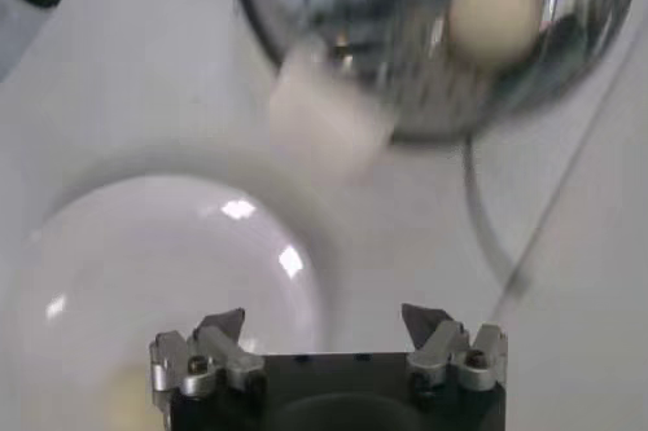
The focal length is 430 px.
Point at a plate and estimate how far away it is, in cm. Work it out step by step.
Position in the image: (165, 251)
Edges: (19, 381), (282, 226)
Size in the image = sqrt((282 - 19)^2 + (381 - 226)^2) = 305 px
True size ≈ 29.0 cm
Depth = focal length * true size / size in the image = 430 * 29.0 / 305 = 40.9 cm
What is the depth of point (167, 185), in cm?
42.7
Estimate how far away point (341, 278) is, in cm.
48.6
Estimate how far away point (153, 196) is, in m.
0.43
